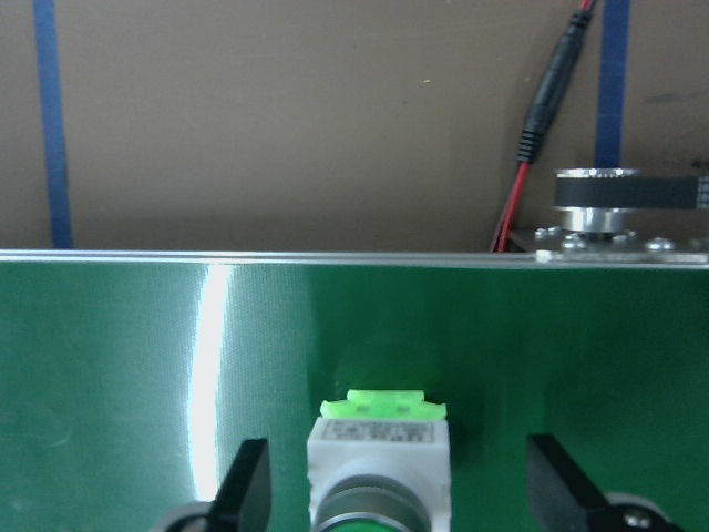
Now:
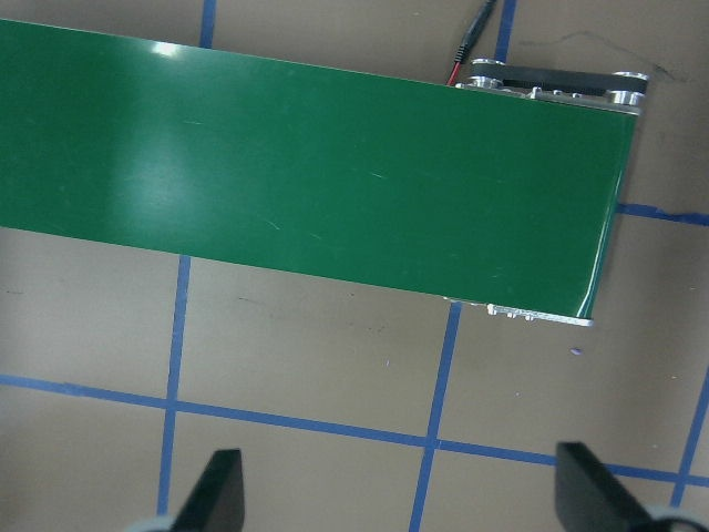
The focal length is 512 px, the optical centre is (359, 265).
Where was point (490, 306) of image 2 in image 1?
out of view
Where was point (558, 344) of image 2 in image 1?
out of view
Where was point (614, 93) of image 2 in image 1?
out of view
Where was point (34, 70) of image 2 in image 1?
out of view
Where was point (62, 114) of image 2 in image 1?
out of view
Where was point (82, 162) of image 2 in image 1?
out of view
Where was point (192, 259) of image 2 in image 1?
out of view
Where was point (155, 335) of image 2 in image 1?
out of view
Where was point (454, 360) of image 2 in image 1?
out of view
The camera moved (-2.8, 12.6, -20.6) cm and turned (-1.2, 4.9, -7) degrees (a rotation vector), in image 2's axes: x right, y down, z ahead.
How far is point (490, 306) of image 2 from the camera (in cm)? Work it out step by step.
Same point in image 1: out of view, so can't triangulate
Depth ≈ 38.3 cm
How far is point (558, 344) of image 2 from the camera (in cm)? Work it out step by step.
Same point in image 1: out of view, so can't triangulate
Depth ≈ 45.8 cm
